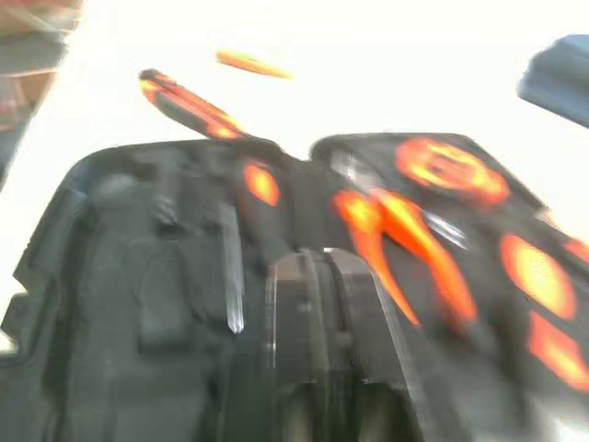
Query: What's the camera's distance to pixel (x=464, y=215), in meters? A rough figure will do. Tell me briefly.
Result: From the viewpoint of this photo, pixel (x=464, y=215) is 0.22 meters away.
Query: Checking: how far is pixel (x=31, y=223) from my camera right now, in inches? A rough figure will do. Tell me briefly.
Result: The camera is separated from pixel (x=31, y=223) by 8 inches.
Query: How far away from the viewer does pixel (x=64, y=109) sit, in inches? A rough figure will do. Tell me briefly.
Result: The distance from the camera to pixel (x=64, y=109) is 12 inches.
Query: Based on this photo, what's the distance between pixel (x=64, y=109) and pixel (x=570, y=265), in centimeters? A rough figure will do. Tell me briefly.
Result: A straight line from pixel (x=64, y=109) to pixel (x=570, y=265) would be 38 centimeters long.
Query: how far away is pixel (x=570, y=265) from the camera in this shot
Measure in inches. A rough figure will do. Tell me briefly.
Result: In this image, the depth of pixel (x=570, y=265) is roughly 8 inches.
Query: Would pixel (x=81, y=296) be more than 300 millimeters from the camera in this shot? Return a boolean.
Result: false
